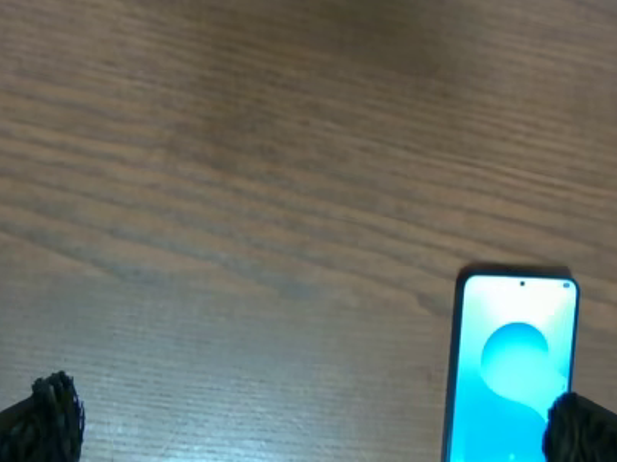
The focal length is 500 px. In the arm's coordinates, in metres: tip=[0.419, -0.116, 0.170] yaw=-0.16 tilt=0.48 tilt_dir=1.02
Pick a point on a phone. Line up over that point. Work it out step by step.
Phone: at (515, 317)
Going straight down, the gripper lands at: (246, 304)
Offset right in the picture ≈ 0.153 m
Offset up in the picture ≈ -0.008 m
Picture right, in the arm's axes = (cos(yaw), sin(yaw)) = (cos(-0.16), sin(-0.16)) = (0.987, -0.159)
Picture up, in the arm's axes = (-sin(yaw), cos(yaw)) = (0.159, 0.987)
Move = offset right · picture right + offset up · picture up = 0.153 · (0.987, -0.159) + (-0.008) · (0.159, 0.987) = (0.150, -0.032) m
Goal = tip + move = (0.419, -0.116) + (0.150, -0.032) = (0.569, -0.148) m
Distance to move = √(0.150² + (-0.032)²) = 0.153 m
Lined up before moving (within 0.02 m)? 0.153 ≥ 0.02, so no
